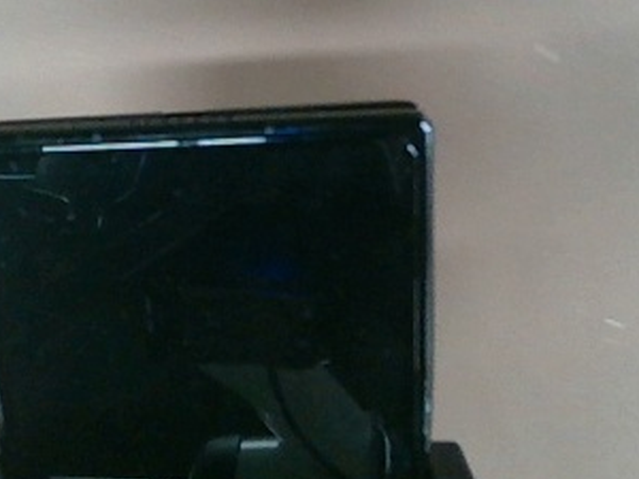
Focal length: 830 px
Next, the distance between pixel (356, 458) and pixel (312, 128).
1) 2.8 centimeters 2) 10.4 centimeters 3) 1.5 centimeters 4) 5.4 centimeters
Answer: 4
Between pixel (273, 15) and pixel (312, 128), which is at greater depth?
1) pixel (273, 15) 2) pixel (312, 128)
Answer: 1
Of pixel (235, 399) and pixel (490, 35), is the latter farther from the camera?
1) No 2) Yes
Answer: 2
Along the viewing direction, how far away is pixel (495, 235)?
1) 44.1 centimeters 2) 13.0 centimeters 3) 23.9 centimeters
Answer: 3
I'd like the distance from the camera to pixel (356, 458).
1) 24.6 centimeters 2) 13.5 centimeters
Answer: 2
From the camera, how far is pixel (529, 356)?
1) 14.3 centimeters 2) 25.9 centimeters 3) 7.9 centimeters 4) 46.8 centimeters
Answer: 2
